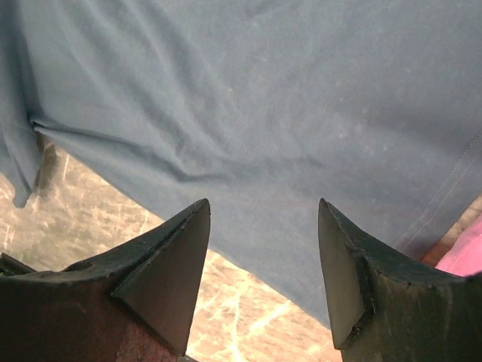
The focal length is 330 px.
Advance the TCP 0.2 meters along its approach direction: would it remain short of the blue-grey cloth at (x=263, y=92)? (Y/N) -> N
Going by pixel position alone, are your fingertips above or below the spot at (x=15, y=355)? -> above
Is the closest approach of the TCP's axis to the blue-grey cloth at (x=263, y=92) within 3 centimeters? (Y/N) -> Y
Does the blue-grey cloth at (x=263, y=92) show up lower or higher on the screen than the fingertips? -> higher
